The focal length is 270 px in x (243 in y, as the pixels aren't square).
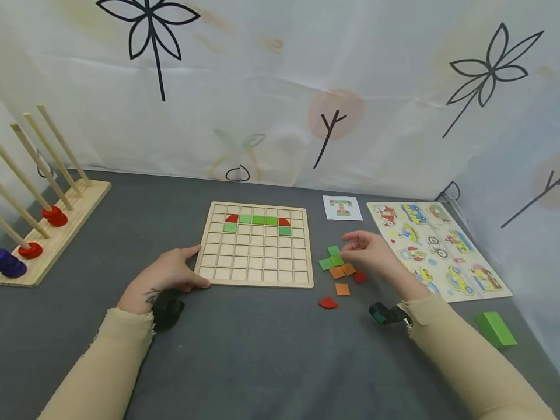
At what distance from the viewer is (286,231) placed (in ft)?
1.98

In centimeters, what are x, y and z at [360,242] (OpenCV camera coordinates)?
(15.3, 6.9, 51.4)

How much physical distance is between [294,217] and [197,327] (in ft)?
1.04

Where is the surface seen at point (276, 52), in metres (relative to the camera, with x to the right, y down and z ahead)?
(-0.007, -0.304, 0.475)

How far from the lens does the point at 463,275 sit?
1.882 ft

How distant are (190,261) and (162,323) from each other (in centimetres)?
12.8

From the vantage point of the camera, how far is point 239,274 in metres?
0.52

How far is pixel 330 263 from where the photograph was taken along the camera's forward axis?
0.56 m

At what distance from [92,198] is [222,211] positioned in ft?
0.92

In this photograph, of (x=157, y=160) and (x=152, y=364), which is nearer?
(x=152, y=364)

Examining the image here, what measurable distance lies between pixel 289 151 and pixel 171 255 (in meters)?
0.35

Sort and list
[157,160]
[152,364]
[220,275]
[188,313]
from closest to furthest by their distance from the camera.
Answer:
[152,364]
[188,313]
[220,275]
[157,160]

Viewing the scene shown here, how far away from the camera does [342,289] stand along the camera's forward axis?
516mm

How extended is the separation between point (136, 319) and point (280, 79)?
0.49m

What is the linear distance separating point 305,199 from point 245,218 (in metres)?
0.17

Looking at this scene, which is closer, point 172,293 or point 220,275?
point 172,293

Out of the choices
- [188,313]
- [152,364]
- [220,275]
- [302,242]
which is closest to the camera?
[152,364]

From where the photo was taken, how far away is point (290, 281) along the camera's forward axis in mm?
516

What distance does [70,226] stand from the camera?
1.784ft

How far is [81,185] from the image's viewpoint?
605 mm

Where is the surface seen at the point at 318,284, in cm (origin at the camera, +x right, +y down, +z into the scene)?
(7.3, 15.7, 51.9)

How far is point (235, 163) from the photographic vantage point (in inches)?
26.35

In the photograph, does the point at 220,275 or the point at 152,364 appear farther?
the point at 220,275
